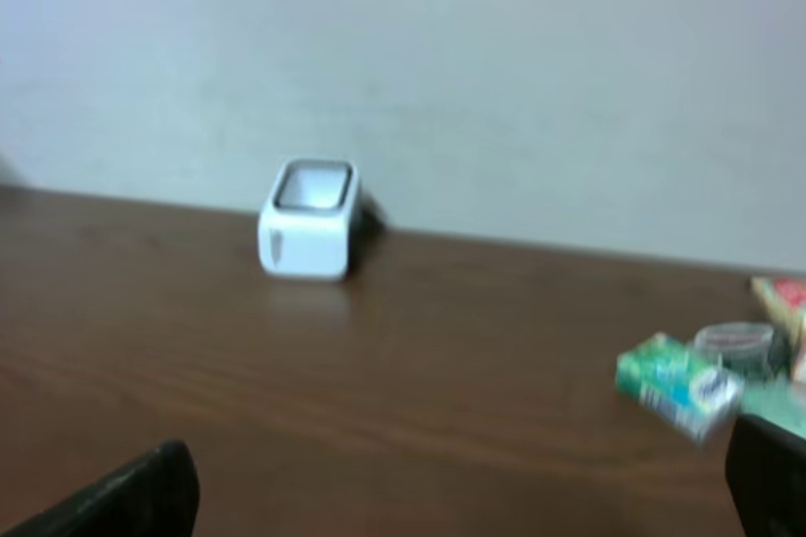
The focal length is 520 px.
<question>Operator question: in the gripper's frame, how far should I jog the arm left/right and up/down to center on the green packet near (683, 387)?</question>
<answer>16.1 centimetres to the right, 14.2 centimetres down</answer>
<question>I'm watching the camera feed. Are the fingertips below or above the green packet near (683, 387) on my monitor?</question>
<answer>below</answer>
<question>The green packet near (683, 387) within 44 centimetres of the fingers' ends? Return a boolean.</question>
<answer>true</answer>
